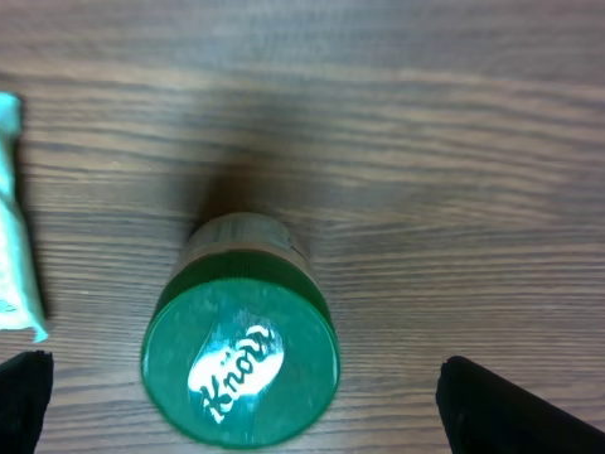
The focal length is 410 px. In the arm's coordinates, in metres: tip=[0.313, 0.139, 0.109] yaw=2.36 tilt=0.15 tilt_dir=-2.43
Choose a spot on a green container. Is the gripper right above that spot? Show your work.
Green container: at (242, 347)
Spot straight below the gripper: (244, 317)
Error right in the image ≈ 0.000 m
Error up in the image ≈ -0.010 m
Image right, in the arm's axes = (cos(yaw), sin(yaw)) = (cos(2.36), sin(2.36)) = (-0.710, 0.704)
Image up, in the arm's axes = (-sin(yaw), cos(yaw)) = (-0.704, -0.710)
Move = error right * image right + error up * image up = 0.000 * (-0.710, 0.704) + (-0.010) * (-0.704, -0.710) = (0.007, 0.007) m
New position = tip + move = (0.313, 0.139) + (0.007, 0.007) = (0.320, 0.146) m
Length of the move = sqrt(0.007^2 + 0.007^2) = 0.010 m
Lined up (within 0.02 m)? 0.010 < 0.02, so yes
